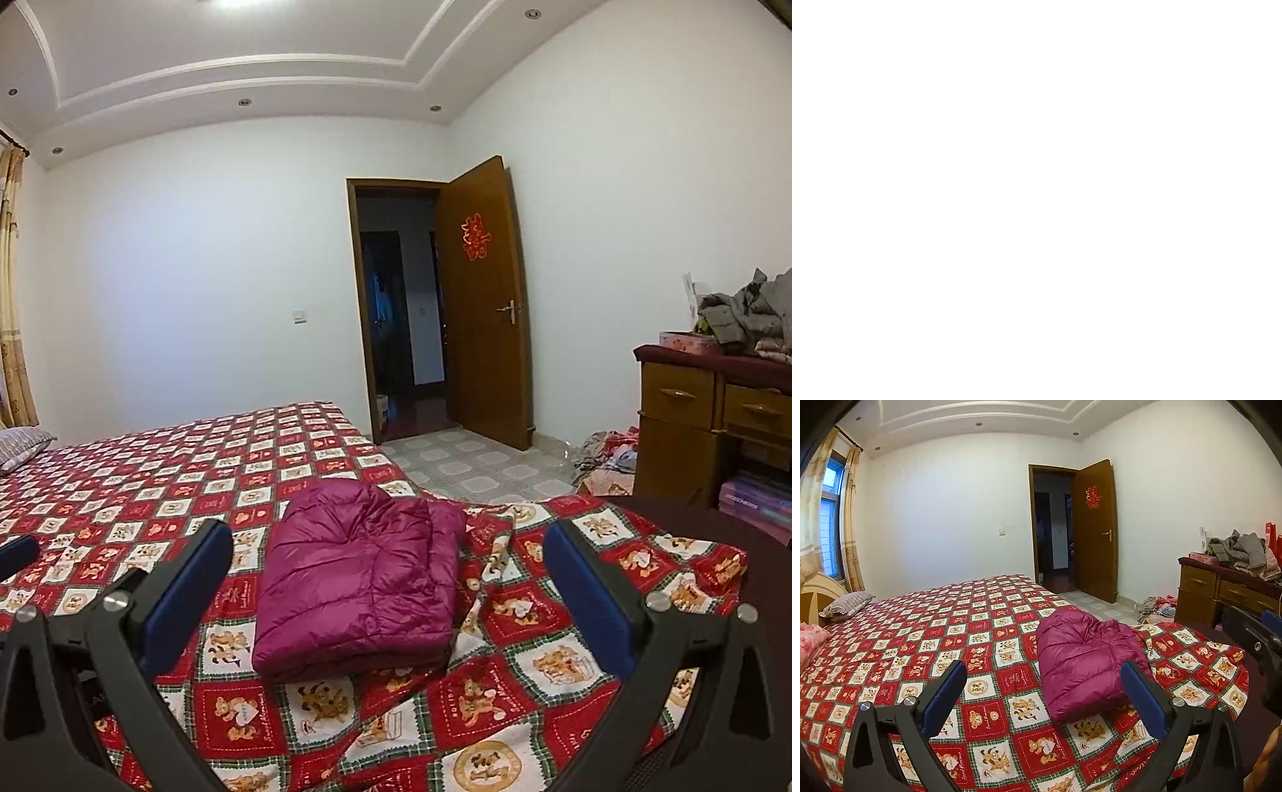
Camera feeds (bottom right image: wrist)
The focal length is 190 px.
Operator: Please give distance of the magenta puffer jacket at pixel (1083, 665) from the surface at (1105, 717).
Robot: Around 111mm.
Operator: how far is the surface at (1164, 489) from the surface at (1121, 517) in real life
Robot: Looks like 710mm.
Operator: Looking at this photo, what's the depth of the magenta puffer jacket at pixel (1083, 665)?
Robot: Its depth is about 318mm.
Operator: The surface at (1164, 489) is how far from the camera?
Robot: Maybe 1224mm.
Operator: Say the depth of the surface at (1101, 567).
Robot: 2380mm or so.
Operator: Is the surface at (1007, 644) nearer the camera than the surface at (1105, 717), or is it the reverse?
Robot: The surface at (1105, 717) is the nearer one.
